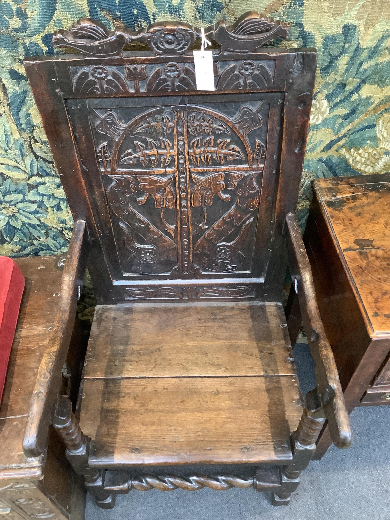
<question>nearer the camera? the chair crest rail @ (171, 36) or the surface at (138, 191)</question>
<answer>chair crest rail @ (171, 36)</answer>
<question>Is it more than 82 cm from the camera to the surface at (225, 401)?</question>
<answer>Yes.</answer>
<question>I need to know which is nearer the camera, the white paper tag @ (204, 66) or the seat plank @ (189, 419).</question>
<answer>white paper tag</answer>
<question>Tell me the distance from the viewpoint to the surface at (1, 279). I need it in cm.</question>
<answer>160</answer>
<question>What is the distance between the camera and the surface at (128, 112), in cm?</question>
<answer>133</answer>
